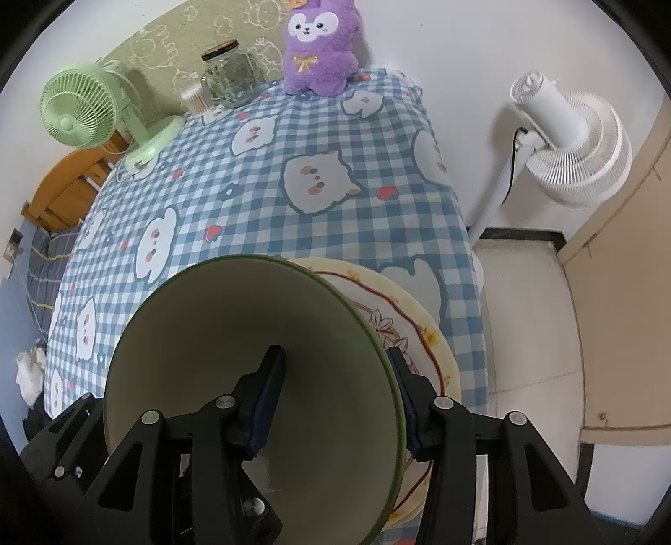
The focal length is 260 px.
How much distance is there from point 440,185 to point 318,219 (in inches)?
5.33

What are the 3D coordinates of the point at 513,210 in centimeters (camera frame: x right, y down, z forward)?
(70.3, -30.3, 80.1)

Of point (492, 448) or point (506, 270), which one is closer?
point (492, 448)

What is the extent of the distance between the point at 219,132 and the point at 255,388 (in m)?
0.45

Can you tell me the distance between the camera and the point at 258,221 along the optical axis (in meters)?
0.26

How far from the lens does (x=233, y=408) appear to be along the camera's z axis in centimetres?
7.3

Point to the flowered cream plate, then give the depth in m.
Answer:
(403,310), 0.151 m

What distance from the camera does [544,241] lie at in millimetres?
945

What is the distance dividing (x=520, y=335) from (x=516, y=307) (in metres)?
0.12

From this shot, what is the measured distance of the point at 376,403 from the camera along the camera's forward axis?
77mm

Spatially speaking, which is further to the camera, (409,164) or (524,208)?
(524,208)

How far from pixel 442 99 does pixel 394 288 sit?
56.0 centimetres

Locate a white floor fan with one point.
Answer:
(575, 143)

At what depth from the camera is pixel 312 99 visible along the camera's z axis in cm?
35.2

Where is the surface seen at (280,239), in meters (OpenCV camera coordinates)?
(-0.052, -0.048, 0.247)

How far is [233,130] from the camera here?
355mm

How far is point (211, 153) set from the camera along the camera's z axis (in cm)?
33.7

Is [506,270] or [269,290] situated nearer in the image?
[269,290]

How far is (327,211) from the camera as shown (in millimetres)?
252
